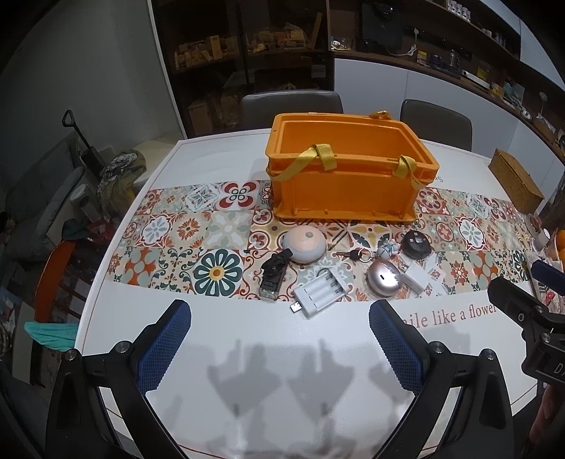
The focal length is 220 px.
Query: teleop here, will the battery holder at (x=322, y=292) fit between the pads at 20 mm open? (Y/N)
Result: N
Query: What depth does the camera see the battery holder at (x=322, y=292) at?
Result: 31.7 cm
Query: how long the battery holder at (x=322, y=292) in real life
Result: 8.9 cm
